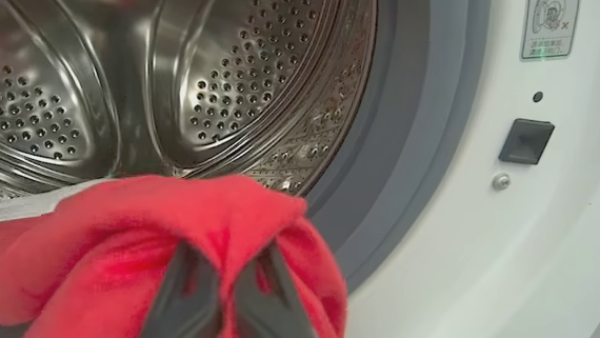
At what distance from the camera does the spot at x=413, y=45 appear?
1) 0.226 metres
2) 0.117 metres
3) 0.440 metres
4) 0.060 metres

1

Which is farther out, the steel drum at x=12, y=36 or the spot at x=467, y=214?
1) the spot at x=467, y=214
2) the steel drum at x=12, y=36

2

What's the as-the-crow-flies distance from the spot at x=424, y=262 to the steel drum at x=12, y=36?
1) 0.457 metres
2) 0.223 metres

1

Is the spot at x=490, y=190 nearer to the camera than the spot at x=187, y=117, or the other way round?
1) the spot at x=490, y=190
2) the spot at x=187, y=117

1

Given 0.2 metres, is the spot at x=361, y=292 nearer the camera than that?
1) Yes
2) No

2

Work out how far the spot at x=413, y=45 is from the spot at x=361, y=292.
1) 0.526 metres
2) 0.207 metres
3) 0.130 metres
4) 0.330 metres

3

